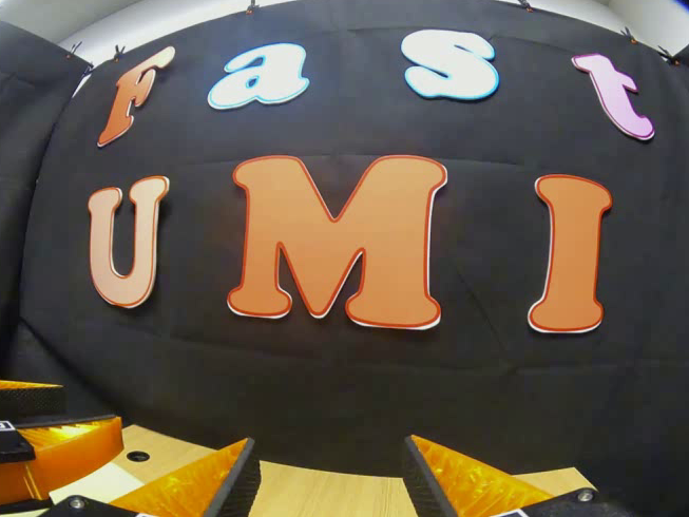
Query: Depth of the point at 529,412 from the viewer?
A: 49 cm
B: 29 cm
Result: A
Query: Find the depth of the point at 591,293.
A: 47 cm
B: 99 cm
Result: A
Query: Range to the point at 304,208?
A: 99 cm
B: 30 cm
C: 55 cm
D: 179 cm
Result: C
